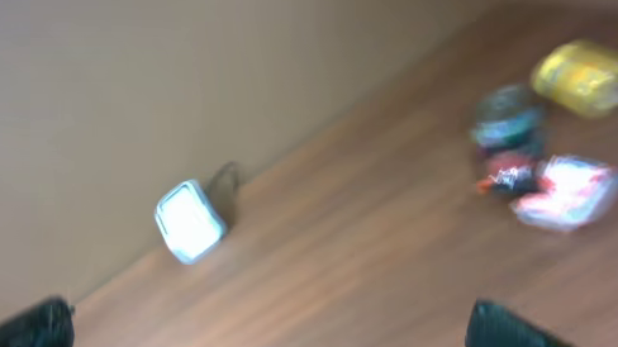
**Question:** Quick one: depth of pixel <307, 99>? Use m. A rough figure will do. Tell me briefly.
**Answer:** I'd say 0.84 metres.

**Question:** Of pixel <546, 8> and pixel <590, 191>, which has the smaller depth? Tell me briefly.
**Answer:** Looks like pixel <590, 191>.

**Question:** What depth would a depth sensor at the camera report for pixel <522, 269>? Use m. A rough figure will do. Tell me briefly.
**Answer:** It's roughly 0.45 metres from the lens.

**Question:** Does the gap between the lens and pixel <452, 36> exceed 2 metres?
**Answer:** Nope

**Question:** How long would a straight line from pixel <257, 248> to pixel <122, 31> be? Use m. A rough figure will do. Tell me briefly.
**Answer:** Best guess: 0.44 metres.

